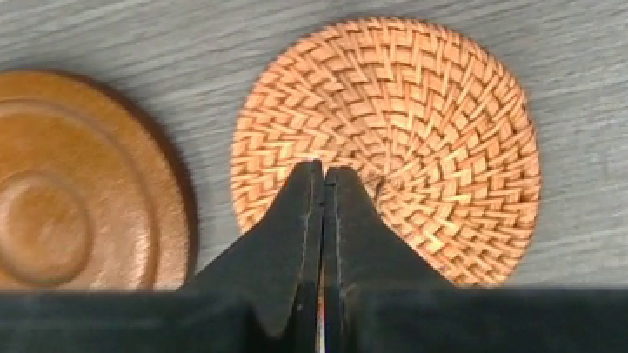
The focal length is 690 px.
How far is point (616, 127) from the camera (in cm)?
20.4
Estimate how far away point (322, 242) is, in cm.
10.0
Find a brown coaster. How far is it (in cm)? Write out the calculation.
Position in the image: (402, 101)
Opposite edges: (244, 104), (539, 177)
Size in the image = sqrt((539 - 244)^2 + (177 - 104)^2) = 304 px
Actual size ≈ 9.3 cm
Depth = focal length * actual size / size in the image = 690 * 9.3 / 304 = 21.1 cm
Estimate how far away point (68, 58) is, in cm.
22.9
